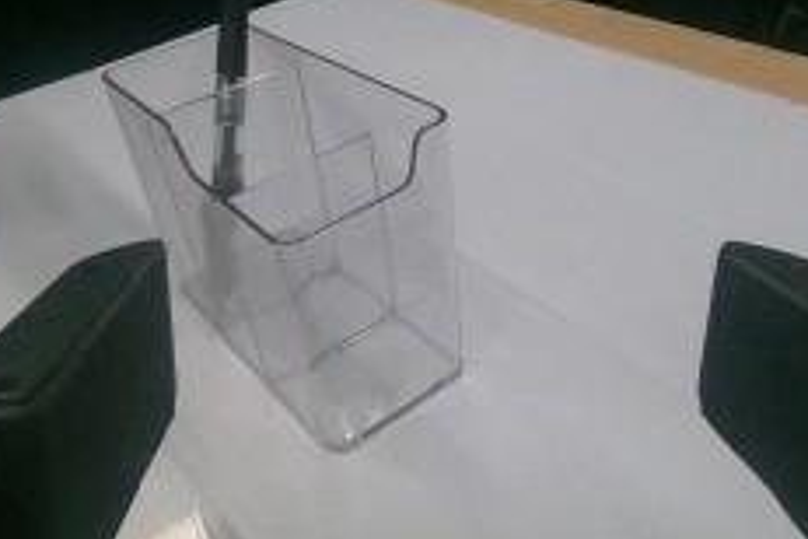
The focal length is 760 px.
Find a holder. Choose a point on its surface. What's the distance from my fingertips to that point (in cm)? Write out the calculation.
Where the fingertips would meet: pixel (417, 282), depth: about 11.2 cm
Holder: pixel (316, 253), depth: about 20.4 cm
Forward = object depth - fingertip depth = 20.4 - 11.2 = 9.2 cm
Right of the fingertips: about -2.0 cm
Down from the fingertips: about -0.2 cm
Total distance = sqrt(forward^2 + right^2 + down^2) = sqrt(9.2^2 + (-2.0)^2 + (-0.2)^2) = 9.4 cm
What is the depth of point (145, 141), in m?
0.263
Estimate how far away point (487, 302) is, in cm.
30.2
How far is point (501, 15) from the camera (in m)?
0.604
